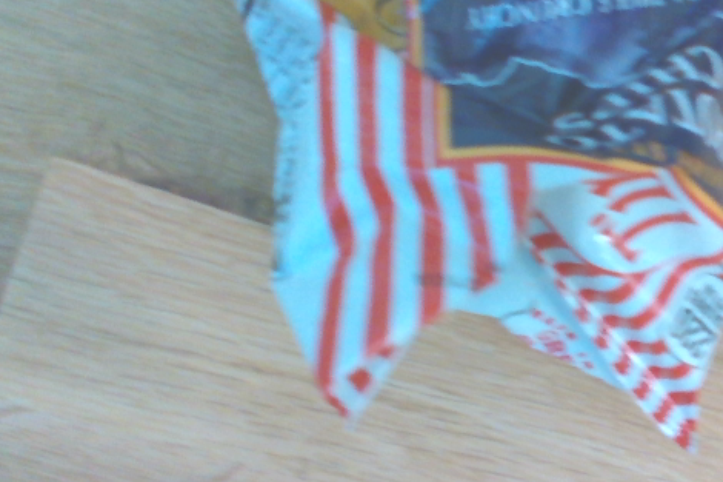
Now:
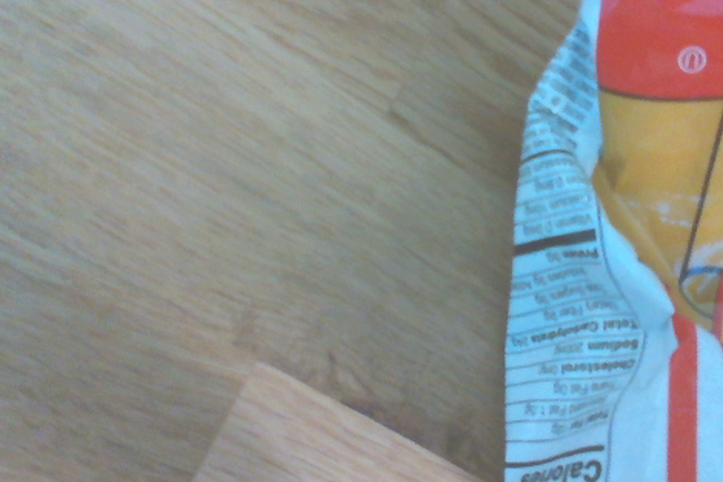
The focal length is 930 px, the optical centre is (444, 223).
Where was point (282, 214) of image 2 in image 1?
[49, 39]
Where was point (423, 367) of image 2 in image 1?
[207, 142]
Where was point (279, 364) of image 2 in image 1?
[72, 157]
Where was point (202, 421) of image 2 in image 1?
[14, 209]
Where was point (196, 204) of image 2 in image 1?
out of view
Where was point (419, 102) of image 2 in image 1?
out of view
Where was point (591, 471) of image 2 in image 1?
[287, 167]
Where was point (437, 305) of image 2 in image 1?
[209, 91]
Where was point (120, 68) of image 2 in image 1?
out of view
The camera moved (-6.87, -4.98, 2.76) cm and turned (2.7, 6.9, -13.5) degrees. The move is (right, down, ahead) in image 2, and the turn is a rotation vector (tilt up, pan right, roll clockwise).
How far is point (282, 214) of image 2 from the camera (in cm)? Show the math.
In image 1: (49, 39)
Lens distortion: small
Corrected for the turn = (49, 39) rotated by (-2.7, -6.9, 13.5) degrees = (-32, -30)
Shift in x = -32 − 282 = -314 px
Pixels from centre = -32 − 444 = -476 px
Depth = (focal length × move right − pixels from centre × move ahead) / shift = (930 × (-6.87) − (-476) × 2.76) / (-314) = (-6389.1 − (-1313.76)) / (-314) = -5075.34 / (-314) = 16.2 cm
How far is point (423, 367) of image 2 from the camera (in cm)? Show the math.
In image 1: (207, 142)
Lens distortion: small
Corrected for the turn = (207, 142) rotated by (-2.7, -6.9, 13.5) degrees = (107, 115)
Shift in x = 107 − 423 = -316 px
Pixels from centre = 107 − 444 = -337 px
Depth = (focal length × move right − pixels from centre × move ahead) / shift = (930 × (-6.87) − (-337) × 2.76) / (-316) = (-6389.1 − (-930.12)) / (-316) = -5458.98 / (-316) = 17.3 cm
